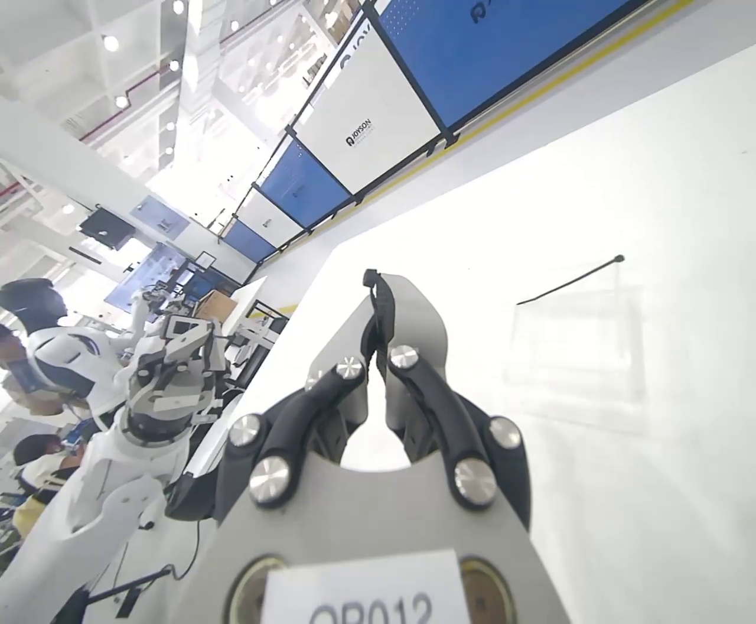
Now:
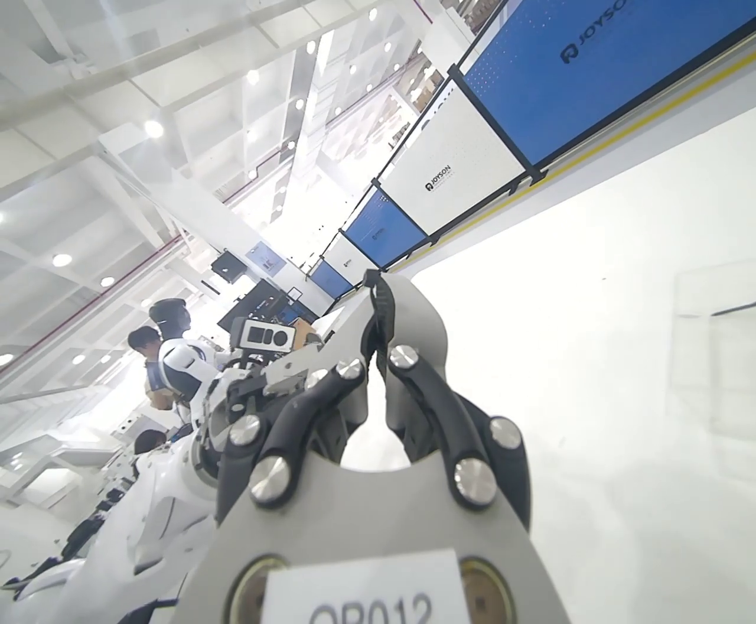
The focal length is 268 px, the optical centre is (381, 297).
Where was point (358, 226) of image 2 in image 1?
[275, 181]
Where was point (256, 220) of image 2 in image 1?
[138, 166]
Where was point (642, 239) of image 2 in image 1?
[502, 240]
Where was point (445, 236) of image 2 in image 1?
[368, 195]
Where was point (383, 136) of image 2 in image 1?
[296, 68]
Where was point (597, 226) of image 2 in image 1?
[477, 222]
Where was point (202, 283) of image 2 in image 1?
[71, 251]
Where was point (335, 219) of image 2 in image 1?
[247, 169]
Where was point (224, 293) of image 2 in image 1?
[107, 262]
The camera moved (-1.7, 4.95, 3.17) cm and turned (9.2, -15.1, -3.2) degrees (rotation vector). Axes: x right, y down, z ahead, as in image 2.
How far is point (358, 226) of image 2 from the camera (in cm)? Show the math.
Same point in image 1: (275, 181)
Lens distortion: small
Without the rotation = (275, 181) rotated by (-9.2, 15.1, 3.2) degrees = (359, 231)
Shift in y = 231 - 226 = 5 px, too small to triangulate
Depth ≈ 375.5 cm
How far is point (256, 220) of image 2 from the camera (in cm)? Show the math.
Same point in image 1: (138, 166)
Lens distortion: small
Without the rotation = (138, 166) rotated by (-9.2, 15.1, 3.2) degrees = (258, 223)
Shift in y = 223 - 220 = 3 px, too small to triangulate
Depth ≈ 637.4 cm
